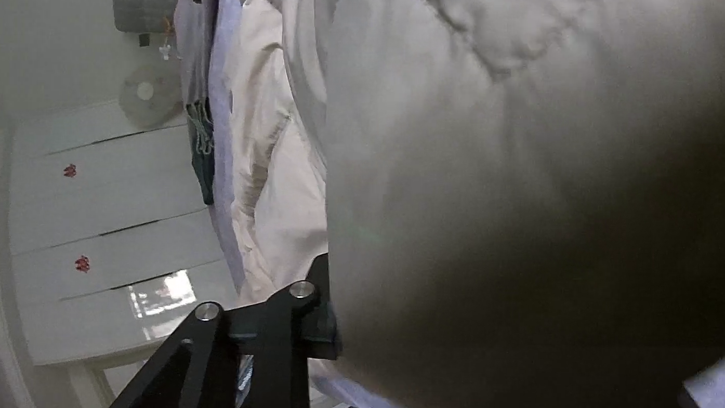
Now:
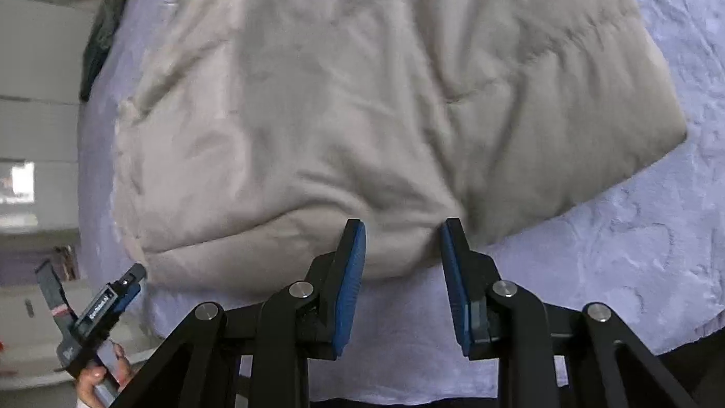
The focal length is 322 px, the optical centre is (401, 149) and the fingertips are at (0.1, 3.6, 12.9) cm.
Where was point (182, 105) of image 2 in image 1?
[272, 201]
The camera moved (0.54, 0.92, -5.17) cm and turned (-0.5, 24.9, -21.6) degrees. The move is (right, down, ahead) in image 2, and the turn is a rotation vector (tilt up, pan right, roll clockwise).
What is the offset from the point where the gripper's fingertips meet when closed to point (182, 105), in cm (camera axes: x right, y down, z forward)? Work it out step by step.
Match in image 1: (272, 201)
Lens distortion: too large to triangulate
Depth by eye: about 19.4 cm
Right of the camera: about -16.1 cm
Down from the camera: about -3.2 cm
Offset = (right, down, depth) - fingertips = (-16.1, -3.2, 19.4) - (0.1, 3.6, 12.9) = (-16.2, -6.8, 6.5) cm
Between the fingers? no
